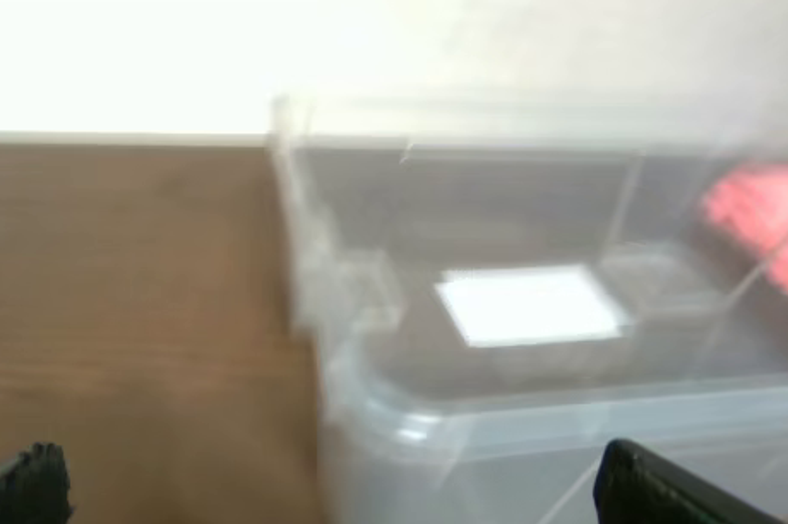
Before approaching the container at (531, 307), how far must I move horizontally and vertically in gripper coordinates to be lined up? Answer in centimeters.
15.4 right; 12.8 down
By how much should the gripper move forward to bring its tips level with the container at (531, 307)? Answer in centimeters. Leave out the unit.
28.5
